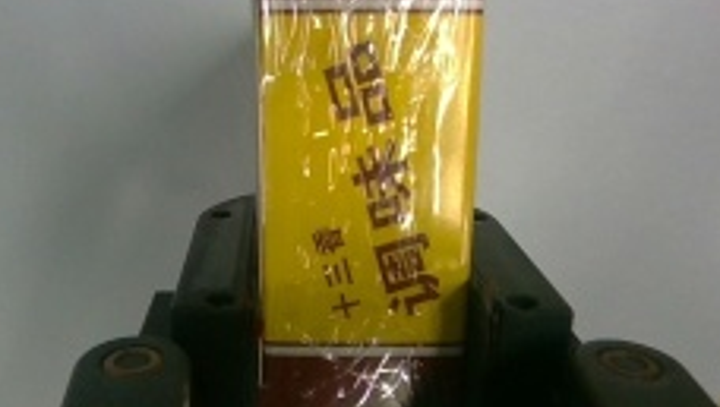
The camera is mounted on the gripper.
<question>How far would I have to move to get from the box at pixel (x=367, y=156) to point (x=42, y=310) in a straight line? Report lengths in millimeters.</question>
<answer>Around 164 mm.</answer>
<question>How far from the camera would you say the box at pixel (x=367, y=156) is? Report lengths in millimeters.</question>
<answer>It's roughly 80 mm from the lens.</answer>
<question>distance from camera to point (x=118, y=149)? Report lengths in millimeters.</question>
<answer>196 mm, roughly.</answer>
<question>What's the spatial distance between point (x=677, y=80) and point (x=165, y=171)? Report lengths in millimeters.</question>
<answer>I get 151 mm.</answer>
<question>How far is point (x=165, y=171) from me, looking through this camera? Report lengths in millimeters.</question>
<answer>199 mm.</answer>
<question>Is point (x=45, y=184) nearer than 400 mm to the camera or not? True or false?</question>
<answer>true</answer>
